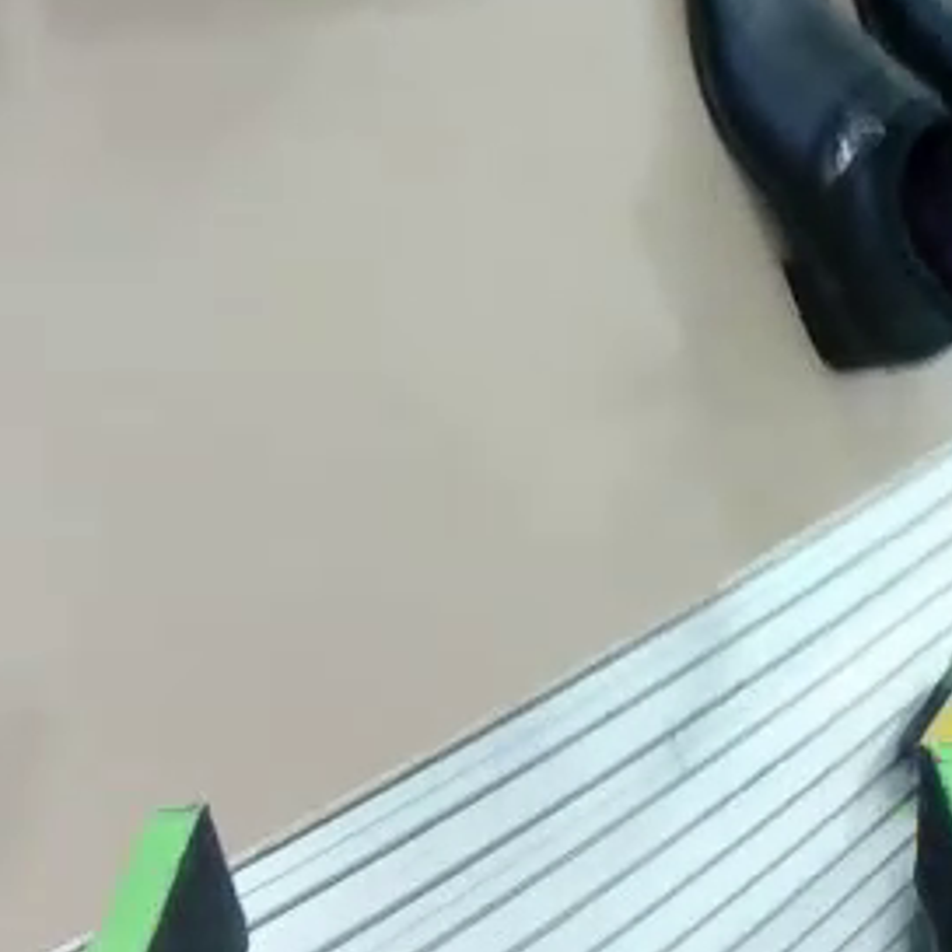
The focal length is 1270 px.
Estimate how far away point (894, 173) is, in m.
0.616
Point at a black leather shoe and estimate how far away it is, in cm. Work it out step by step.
Location: (848, 148)
Edges: (736, 164), (918, 82)
Span in the image = sqrt((918 - 736)^2 + (164 - 82)^2) = 200 px
True span: about 10.4 cm
Distance = focal length * true span / span in the image = 1270 * 10.4 / 200 = 66.0 cm
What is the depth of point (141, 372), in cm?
44.7
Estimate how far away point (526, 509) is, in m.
0.545
